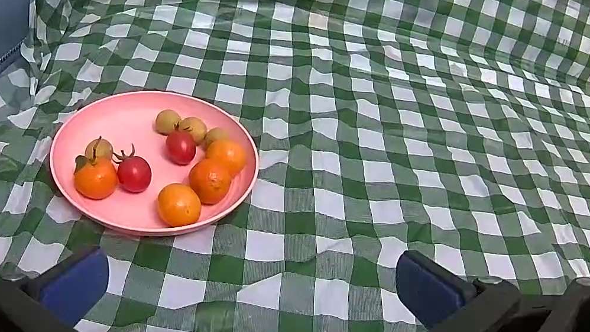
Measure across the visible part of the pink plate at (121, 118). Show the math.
True span ≈ 19.7 cm
Opposite edges: (49, 163), (257, 163)
Span in the image = 257 − 49 = 208 px
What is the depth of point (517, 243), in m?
0.406
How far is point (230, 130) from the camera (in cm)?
46.4
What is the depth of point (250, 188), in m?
0.392
